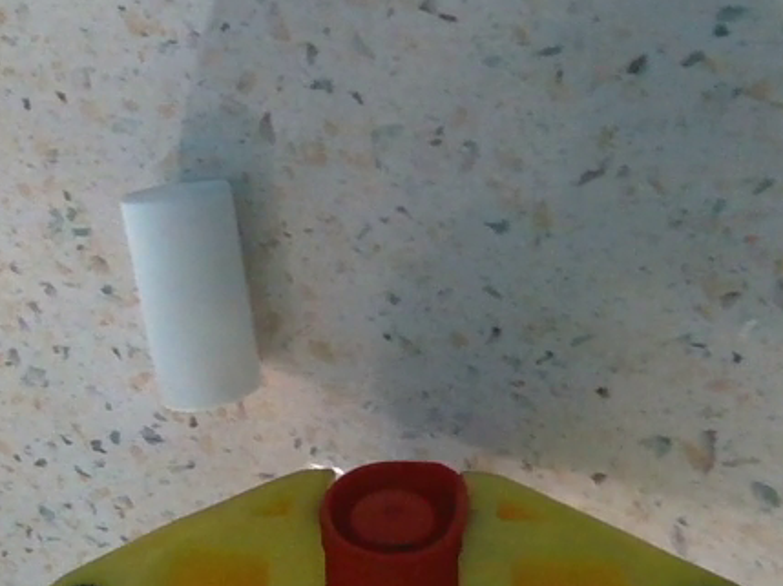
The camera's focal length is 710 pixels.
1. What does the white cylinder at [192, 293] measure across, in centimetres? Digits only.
1.5
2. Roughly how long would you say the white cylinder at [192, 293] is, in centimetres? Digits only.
3.1
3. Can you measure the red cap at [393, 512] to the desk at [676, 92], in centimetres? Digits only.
5.9
